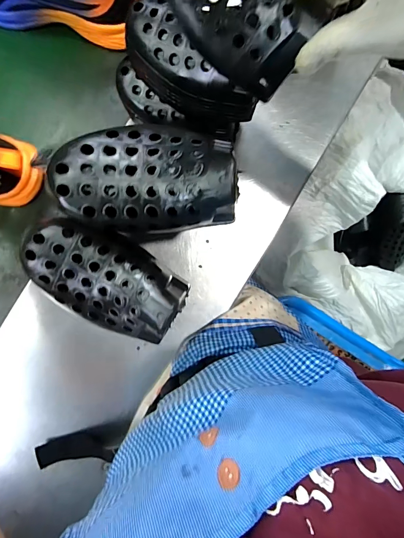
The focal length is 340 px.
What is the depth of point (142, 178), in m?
0.227
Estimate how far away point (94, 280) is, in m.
0.262
